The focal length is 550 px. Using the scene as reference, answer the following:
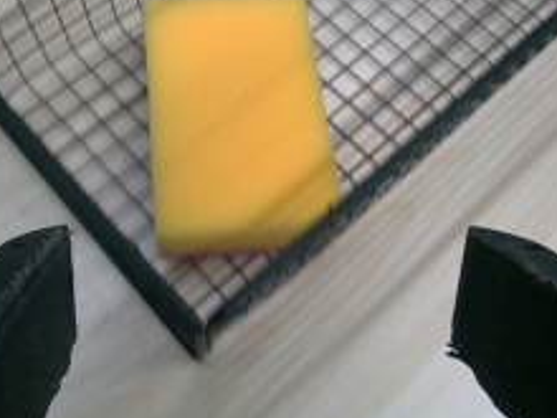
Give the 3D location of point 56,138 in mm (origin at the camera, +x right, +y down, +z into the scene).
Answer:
(-98, -31, 235)

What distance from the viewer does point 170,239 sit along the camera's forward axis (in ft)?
0.634

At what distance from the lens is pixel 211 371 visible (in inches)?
8.26

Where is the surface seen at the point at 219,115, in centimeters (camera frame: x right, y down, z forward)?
(-2.3, -3.6, 21.0)

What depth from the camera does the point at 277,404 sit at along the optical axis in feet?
0.685

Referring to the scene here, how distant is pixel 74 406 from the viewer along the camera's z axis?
19.9cm

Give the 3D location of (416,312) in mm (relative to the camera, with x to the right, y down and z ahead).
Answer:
(55, 42, 227)

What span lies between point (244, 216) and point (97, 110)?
0.095 metres

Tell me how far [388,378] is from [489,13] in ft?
0.602

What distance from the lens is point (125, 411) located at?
20.1 cm

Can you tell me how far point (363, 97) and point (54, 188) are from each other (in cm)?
14.4

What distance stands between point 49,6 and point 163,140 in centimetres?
11.3

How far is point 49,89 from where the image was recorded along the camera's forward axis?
9.53 inches

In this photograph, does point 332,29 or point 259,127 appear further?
point 332,29

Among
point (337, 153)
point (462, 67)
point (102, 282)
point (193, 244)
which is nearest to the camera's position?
point (193, 244)

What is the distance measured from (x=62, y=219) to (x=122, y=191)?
1.10 inches

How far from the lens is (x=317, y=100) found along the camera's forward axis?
21.8cm

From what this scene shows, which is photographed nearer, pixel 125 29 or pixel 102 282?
pixel 102 282

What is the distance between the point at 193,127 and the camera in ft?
0.678

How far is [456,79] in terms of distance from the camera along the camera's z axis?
0.873 feet

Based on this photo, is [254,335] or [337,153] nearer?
[254,335]

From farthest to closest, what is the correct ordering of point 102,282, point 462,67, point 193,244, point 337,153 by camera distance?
point 462,67 > point 337,153 > point 102,282 > point 193,244

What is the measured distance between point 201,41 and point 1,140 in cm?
9.9
